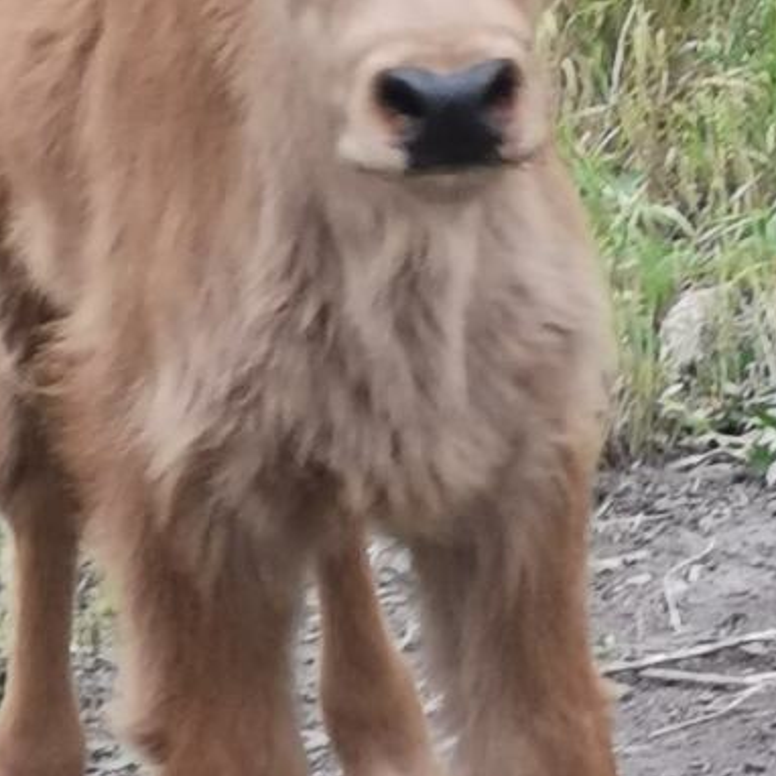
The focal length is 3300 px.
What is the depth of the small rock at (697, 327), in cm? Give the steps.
Opposite edges: (725, 290), (660, 364)
Actual size ≈ 17.6 cm
Apparent size = √((725 - 660)² + (364 - 290)²) = 98 px
Distance = focal length × actual size / apparent size = 3300 × 17.6 / 98 = 592.7 cm
